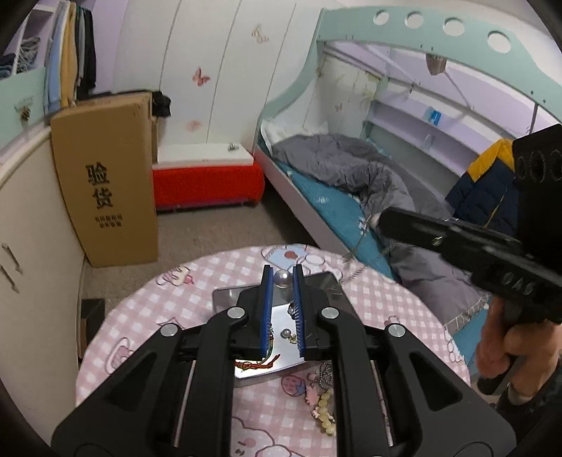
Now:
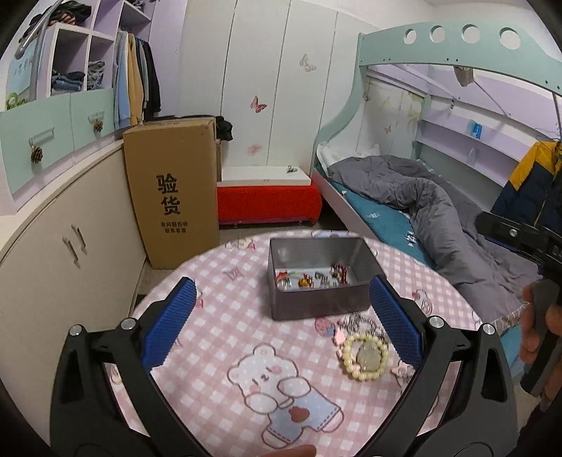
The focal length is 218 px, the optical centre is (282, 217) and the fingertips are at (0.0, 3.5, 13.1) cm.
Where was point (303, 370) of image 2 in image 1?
[278, 437]
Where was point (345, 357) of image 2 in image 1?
[322, 419]
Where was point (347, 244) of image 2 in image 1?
[311, 281]
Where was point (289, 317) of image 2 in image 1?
[251, 383]
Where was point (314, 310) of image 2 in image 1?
[278, 373]
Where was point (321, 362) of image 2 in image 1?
[296, 426]
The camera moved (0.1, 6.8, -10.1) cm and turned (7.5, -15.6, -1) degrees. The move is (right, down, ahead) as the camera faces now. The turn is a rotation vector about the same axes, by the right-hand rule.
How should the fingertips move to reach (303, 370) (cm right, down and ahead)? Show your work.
Same point in image 1: (278, 437)
Lens distortion: too large to triangulate
Estimated depth ≈ 20.1 cm
Right of the camera ≈ 2.3 cm
Down from the camera ≈ 17.4 cm
Offset = (right, down, depth) − fingertips = (2.3, 17.4, 20.1) − (0.0, 3.5, 13.1) = (2.3, 13.9, 7.0) cm
Would closing now pinch that exact spot? no
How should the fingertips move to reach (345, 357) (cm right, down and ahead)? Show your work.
Same point in image 1: (322, 419)
Lens distortion: too large to triangulate
Estimated depth ≈ 20.5 cm
Right of the camera ≈ 7.2 cm
Down from the camera ≈ 16.1 cm
Offset = (right, down, depth) − fingertips = (7.2, 16.1, 20.5) − (0.0, 3.5, 13.1) = (7.2, 12.6, 7.4) cm
Would closing now pinch that exact spot? no
